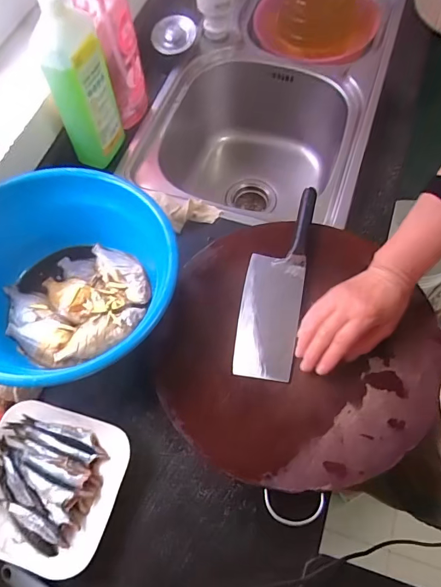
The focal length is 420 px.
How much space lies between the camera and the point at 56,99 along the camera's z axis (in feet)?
2.06

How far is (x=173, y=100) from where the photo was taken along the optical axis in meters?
0.81

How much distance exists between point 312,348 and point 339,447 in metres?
0.12

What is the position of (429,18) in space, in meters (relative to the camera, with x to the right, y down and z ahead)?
(0.389, -0.503, 0.841)

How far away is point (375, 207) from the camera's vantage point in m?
0.68

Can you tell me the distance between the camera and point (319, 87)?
0.86m

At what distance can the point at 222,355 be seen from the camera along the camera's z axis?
0.53 m

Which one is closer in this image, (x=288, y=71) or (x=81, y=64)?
(x=81, y=64)

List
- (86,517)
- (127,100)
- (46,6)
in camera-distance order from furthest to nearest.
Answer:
(127,100)
(46,6)
(86,517)

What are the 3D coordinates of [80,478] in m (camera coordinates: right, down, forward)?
(-0.161, 0.215, 0.462)

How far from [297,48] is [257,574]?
0.92m

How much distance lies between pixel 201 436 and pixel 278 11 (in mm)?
871

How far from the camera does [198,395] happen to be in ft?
1.63

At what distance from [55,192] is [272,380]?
1.259 feet

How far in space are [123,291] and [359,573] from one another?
17.88 inches

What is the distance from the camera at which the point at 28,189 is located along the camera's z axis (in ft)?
1.88

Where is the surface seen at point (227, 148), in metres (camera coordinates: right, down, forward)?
(0.017, -0.313, 0.977)

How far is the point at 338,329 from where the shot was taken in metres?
0.48

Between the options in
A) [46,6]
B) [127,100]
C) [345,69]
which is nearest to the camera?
[46,6]

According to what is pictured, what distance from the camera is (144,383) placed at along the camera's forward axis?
0.53 meters

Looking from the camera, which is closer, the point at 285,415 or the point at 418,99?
the point at 285,415

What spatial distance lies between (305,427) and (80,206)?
42.5cm

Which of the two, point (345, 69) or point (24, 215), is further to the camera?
point (345, 69)
